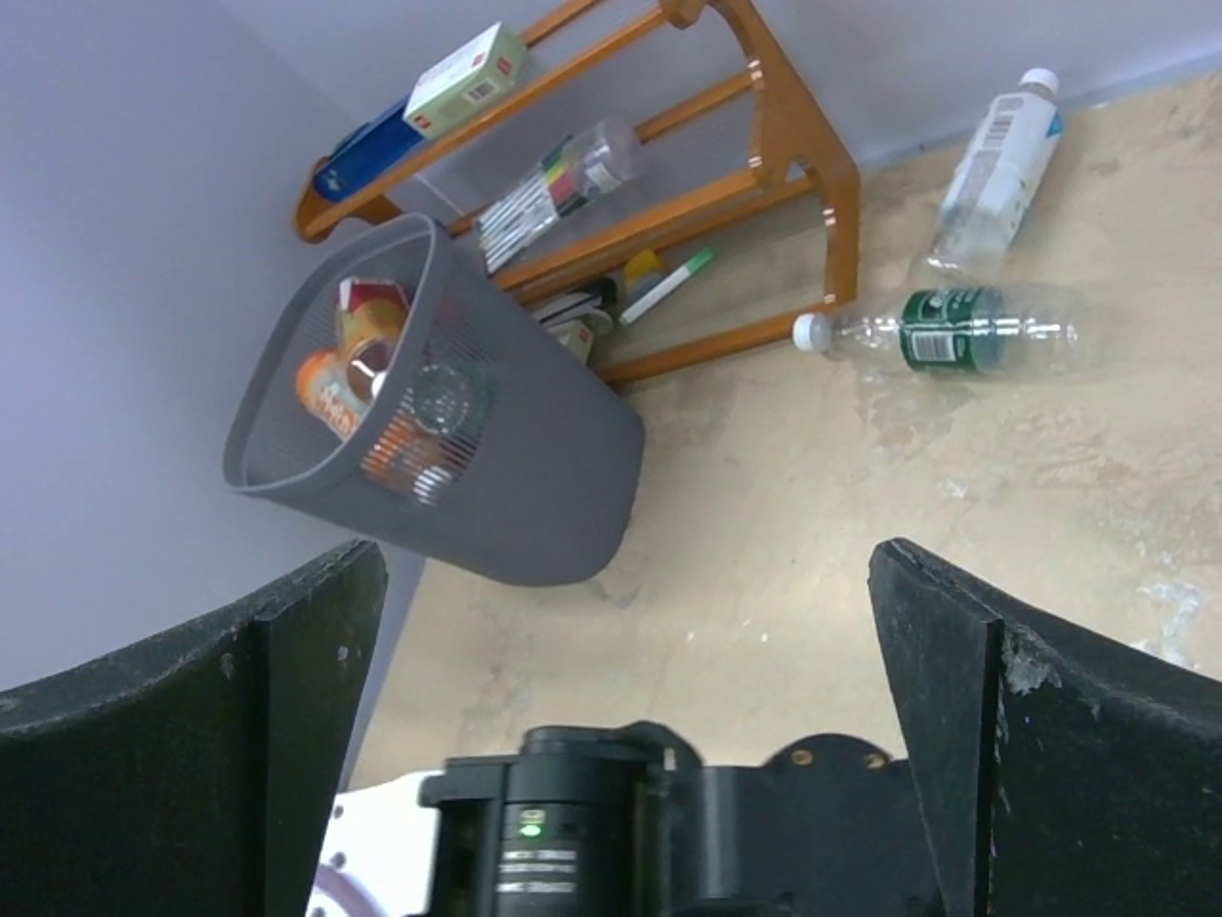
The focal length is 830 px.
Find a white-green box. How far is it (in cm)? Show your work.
Pixel: (468, 81)
Opposite edges: (407, 122), (523, 44)
Apparent size = sqrt((523 - 407)^2 + (122 - 44)^2) = 140 px
Physical size ≈ 12.3 cm
Distance = focal length * physical size / apparent size = 830 * 12.3 / 140 = 72.9 cm
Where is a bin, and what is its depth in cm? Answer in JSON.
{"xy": [508, 507], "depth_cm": 69.6}
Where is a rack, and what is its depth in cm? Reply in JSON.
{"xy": [795, 138], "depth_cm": 68.8}
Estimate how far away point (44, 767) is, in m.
0.065
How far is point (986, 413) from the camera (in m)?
0.614
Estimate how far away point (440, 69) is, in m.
0.719
